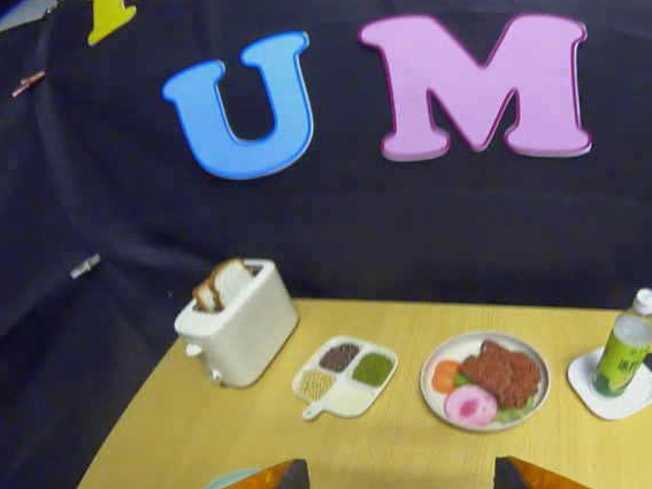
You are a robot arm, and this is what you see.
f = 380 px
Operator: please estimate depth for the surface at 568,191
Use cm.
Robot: 54.5
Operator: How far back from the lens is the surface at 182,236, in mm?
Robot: 921
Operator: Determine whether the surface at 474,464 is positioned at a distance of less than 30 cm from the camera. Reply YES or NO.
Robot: NO
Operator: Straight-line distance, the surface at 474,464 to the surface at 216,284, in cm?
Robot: 52.0
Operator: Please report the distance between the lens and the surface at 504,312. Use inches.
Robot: 26.0
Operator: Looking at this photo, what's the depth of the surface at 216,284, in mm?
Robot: 638
